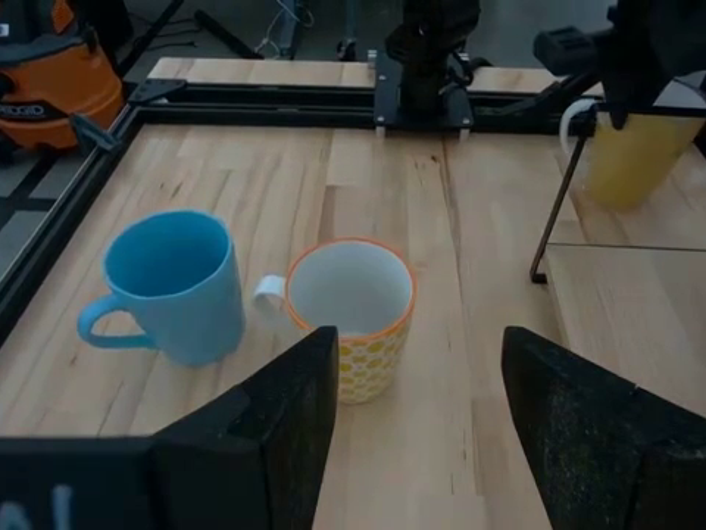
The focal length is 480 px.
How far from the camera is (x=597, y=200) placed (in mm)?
521

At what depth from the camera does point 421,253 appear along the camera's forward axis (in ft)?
1.55

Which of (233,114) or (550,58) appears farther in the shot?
(233,114)

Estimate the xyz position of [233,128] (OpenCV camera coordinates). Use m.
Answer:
(-0.155, -0.177, 0.634)

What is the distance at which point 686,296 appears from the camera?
37.1cm

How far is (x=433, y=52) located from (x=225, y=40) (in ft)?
9.02

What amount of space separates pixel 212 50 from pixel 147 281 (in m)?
2.85

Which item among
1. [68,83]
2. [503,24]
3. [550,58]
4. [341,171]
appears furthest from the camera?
[503,24]

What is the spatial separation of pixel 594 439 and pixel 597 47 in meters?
0.39

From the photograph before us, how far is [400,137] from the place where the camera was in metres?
0.61

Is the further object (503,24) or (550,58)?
(503,24)

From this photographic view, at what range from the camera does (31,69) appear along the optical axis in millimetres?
1821

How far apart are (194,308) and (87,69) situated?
2023 mm

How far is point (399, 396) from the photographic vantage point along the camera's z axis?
0.37 meters

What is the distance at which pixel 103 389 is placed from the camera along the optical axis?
1.258 feet

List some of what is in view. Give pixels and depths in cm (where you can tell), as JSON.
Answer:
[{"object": "patterned yellow mug", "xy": [350, 318], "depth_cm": 34.1}, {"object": "blue mug", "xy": [171, 287]}]

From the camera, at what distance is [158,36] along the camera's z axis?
2975 mm

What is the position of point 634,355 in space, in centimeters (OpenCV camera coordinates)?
(21.0, 6.7, 33.8)
